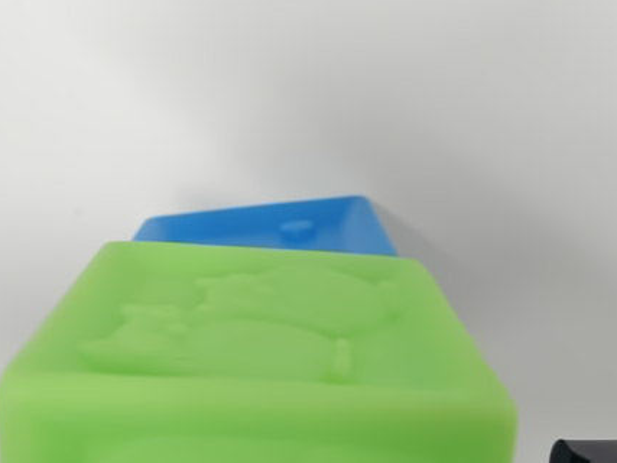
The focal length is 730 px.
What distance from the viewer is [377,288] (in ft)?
0.366

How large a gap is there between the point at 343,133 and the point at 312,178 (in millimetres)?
13

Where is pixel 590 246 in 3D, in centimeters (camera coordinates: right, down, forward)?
(6.8, 0.4, 18.3)

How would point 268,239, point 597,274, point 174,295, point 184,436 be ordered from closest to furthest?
point 184,436 → point 174,295 → point 268,239 → point 597,274

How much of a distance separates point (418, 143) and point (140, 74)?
6.6cm

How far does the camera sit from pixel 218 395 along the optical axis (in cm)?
7.8

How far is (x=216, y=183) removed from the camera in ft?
0.573

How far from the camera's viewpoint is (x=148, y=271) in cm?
11.0

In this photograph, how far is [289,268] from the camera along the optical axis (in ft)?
0.384

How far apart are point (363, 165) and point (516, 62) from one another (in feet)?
0.135

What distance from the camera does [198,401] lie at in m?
0.077

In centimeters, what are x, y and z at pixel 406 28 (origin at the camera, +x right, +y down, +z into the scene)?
(2.2, -4.5, 16.8)

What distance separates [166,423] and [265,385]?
0.011 m

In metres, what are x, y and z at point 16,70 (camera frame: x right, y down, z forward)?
(-0.067, -0.037, 0.166)

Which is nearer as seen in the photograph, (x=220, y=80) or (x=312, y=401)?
(x=312, y=401)

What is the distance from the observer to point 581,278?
0.184 meters

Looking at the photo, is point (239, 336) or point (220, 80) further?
point (220, 80)

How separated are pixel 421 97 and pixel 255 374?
0.346 feet

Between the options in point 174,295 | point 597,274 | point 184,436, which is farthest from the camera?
point 597,274

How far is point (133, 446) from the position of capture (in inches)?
3.03

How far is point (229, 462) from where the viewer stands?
0.257 feet
